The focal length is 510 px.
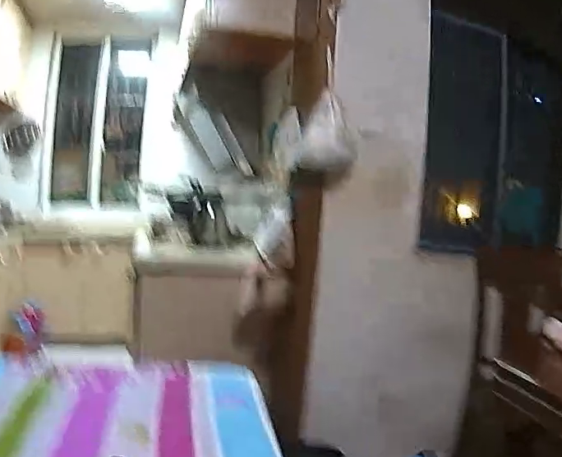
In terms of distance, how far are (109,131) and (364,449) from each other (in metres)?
2.936

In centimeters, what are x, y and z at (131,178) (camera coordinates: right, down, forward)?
(-111.1, -40.4, 369.8)

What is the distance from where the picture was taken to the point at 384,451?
176.3cm

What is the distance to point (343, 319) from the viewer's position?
166.9cm

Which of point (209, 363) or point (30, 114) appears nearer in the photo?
point (209, 363)

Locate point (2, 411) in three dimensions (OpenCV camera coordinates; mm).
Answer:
(-368, 221, 554)

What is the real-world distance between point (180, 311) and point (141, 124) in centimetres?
229.0

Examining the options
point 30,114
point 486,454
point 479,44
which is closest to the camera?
point 486,454

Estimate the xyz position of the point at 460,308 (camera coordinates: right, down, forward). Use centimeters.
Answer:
(68.0, 28.2, 181.0)

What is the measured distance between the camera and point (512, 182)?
1969mm

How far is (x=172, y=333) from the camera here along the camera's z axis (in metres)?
1.817

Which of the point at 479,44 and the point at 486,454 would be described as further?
the point at 479,44

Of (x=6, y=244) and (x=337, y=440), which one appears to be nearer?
(x=337, y=440)

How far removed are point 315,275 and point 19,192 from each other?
2.667 m

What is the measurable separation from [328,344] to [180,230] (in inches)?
39.59

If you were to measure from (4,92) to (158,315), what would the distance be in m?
2.041

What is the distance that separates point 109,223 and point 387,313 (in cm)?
226.9

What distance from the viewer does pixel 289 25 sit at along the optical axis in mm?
1864

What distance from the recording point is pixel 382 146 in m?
1.672

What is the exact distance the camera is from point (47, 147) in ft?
11.344

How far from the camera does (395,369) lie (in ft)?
5.730

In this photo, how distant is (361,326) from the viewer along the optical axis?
1.691 m

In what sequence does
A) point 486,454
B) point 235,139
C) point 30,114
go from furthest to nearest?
1. point 30,114
2. point 235,139
3. point 486,454
